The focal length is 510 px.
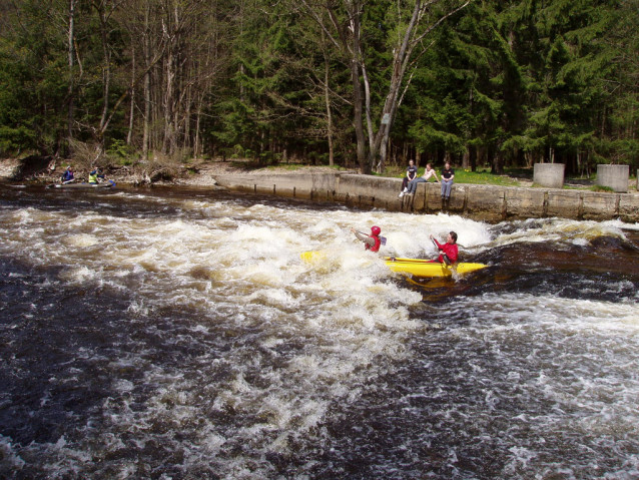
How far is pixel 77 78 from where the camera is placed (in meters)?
29.5

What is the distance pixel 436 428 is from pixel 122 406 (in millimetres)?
3300

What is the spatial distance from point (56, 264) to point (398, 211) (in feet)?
40.3

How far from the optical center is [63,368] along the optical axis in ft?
20.3

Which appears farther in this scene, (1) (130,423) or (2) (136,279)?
(2) (136,279)

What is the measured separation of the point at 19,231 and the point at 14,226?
81 cm

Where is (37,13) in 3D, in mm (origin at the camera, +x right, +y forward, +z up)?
(-16957, 30609, 13614)

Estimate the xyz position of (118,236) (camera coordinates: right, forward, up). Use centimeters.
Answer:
(-509, 1290, 8)

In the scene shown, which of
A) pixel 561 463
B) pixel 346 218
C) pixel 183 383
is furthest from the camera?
pixel 346 218

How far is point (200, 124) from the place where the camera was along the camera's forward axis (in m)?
38.0

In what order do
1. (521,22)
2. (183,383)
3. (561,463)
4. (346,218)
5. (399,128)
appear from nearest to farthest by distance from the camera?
(561,463) → (183,383) → (346,218) → (521,22) → (399,128)

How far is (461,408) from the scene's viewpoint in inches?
217

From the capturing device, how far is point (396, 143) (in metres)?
34.3

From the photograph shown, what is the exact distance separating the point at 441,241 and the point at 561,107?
13804 mm

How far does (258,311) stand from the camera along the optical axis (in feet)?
26.6

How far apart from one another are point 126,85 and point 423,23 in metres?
19.0

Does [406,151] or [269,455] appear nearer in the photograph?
[269,455]

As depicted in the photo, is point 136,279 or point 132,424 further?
point 136,279

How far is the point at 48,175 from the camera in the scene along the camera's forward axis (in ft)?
91.1

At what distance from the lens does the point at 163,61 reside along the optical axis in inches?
1316

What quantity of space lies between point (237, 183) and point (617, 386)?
22494 millimetres

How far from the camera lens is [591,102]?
79.8ft

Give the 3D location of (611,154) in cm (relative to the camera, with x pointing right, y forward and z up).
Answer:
(1544, 2691, 450)
